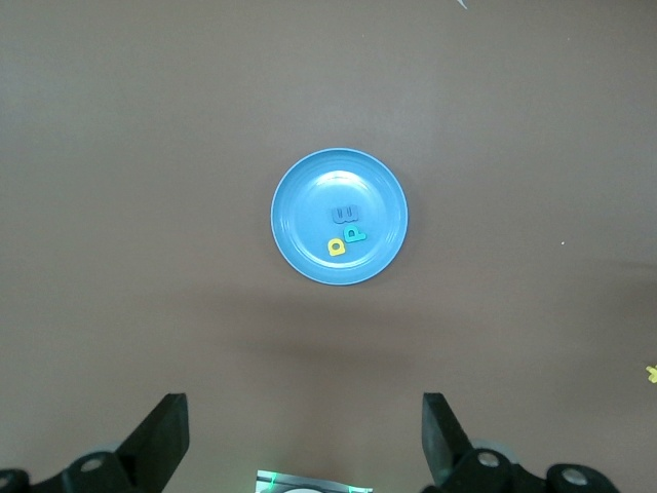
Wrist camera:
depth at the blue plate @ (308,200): 23.4 in
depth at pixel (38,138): 24.0 in
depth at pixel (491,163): 22.8 in
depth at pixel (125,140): 23.7 in
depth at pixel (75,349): 25.7 in
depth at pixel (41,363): 25.9 in
